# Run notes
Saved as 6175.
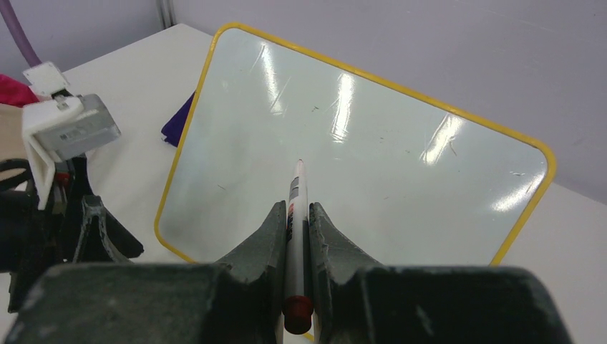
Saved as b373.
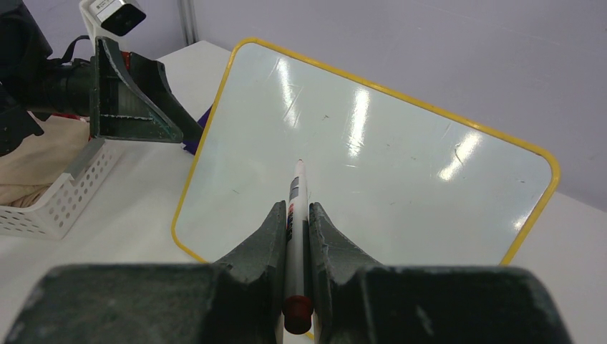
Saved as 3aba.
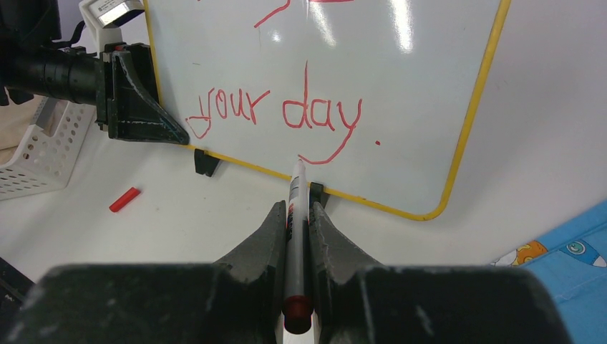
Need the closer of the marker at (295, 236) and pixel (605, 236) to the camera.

The marker at (295, 236) is closest.

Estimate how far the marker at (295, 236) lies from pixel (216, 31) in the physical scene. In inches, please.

approx 10.4 inches

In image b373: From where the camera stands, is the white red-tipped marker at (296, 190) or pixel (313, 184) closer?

Should be the white red-tipped marker at (296, 190).

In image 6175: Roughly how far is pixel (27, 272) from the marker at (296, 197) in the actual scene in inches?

About 7.1 inches apart.

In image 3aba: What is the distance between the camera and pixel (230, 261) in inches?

3.0 inches from the camera.

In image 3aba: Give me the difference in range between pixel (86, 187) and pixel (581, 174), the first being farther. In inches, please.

Looks like 6.3 inches.

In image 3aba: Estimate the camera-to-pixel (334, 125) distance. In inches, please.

I'd say 11.2 inches.

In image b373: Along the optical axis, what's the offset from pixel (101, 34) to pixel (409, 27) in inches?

It's 10.3 inches deeper.

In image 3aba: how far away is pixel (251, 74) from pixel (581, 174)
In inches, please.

Close to 12.9 inches.

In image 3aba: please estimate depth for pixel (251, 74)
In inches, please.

That's 12.0 inches.

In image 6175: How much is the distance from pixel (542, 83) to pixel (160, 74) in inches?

That's roughly 29.1 inches.

